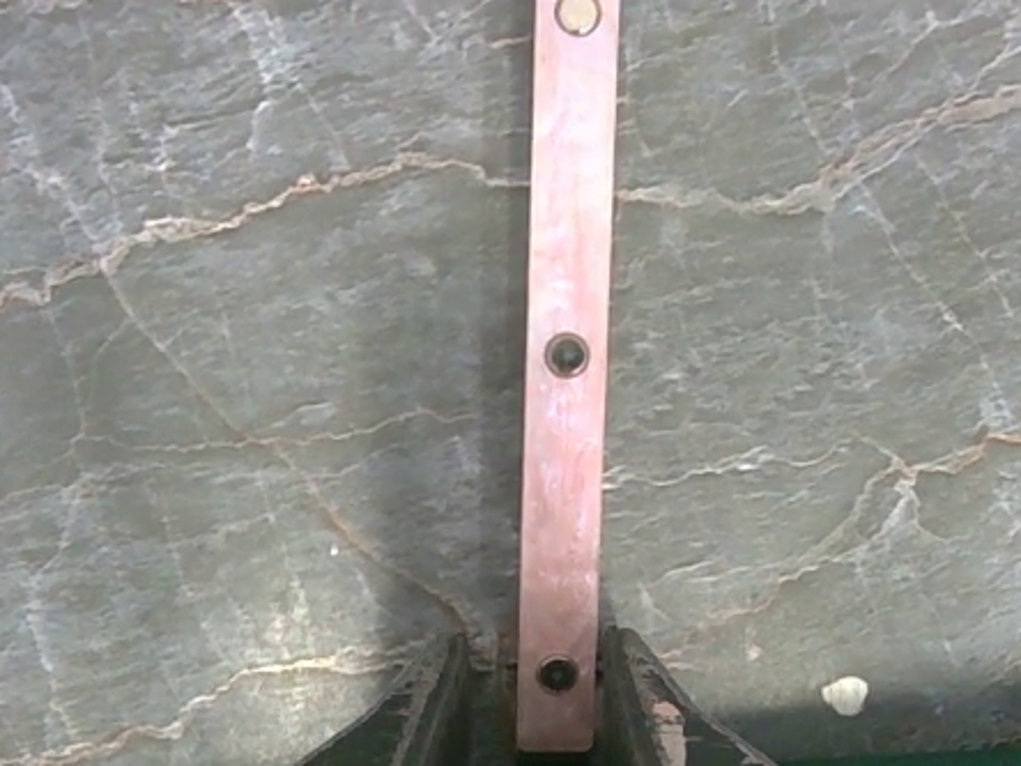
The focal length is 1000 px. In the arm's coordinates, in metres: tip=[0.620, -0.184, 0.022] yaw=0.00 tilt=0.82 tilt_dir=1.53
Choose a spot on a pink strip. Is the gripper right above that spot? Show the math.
Pink strip: pixel (576, 60)
Where the gripper would land: (534, 653)
Gap right in the picture ≈ 0.007 m
Gap up in the picture ≈ 0.086 m
Picture right, in the arm's axes = (cos(yaw), sin(yaw)) = (cos(0.00), sin(0.00)) = (1.000, 0.000)
Picture up, in the arm's axes = (-sin(yaw), cos(yaw)) = (0.000, 1.000)
Move = gap right × picture right + gap up × picture up = 0.007 × (1.000, 0.000) + 0.086 × (0.000, 1.000) = (0.007, 0.086) m
Target = tip + move = (0.620, -0.184) + (0.007, 0.086) = (0.627, -0.098) m
Length of the move = √(0.007² + 0.086²) = 0.086 m
Lined up (within 0.02 m)? 0.086 ≥ 0.02, so no
